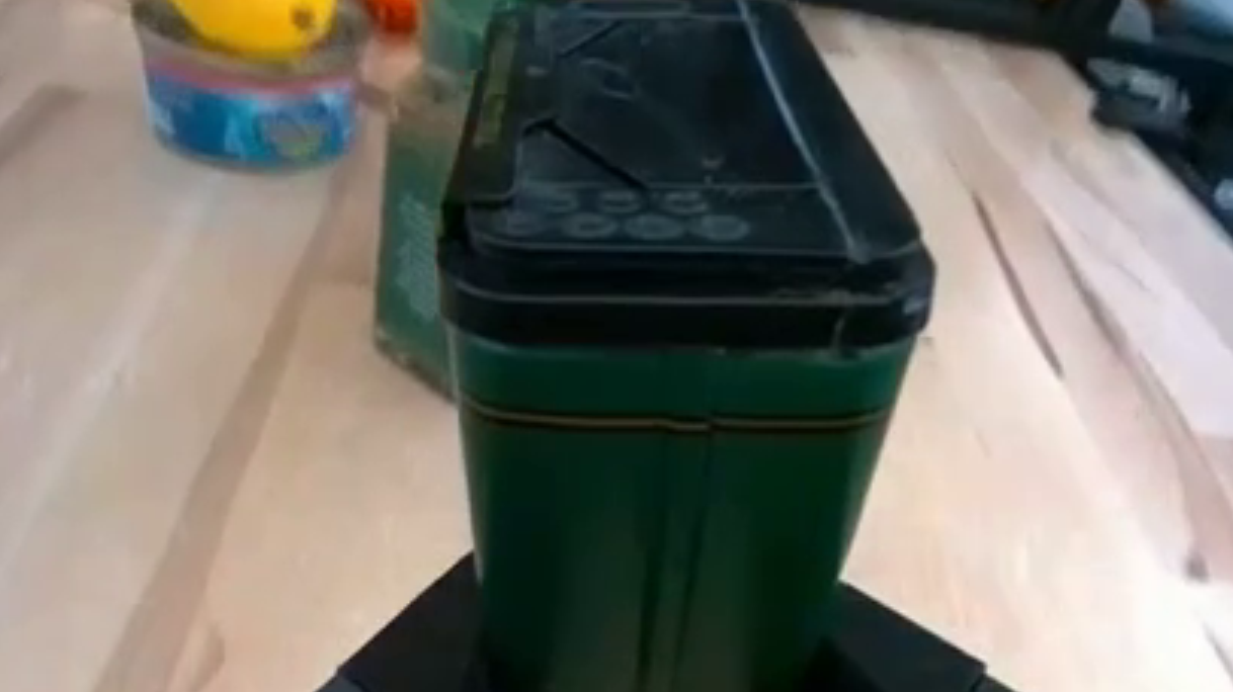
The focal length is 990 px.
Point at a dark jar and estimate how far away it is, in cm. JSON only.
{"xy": [666, 396], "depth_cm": 6.4}
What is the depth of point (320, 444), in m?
0.264
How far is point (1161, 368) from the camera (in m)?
0.364
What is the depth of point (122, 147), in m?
0.359
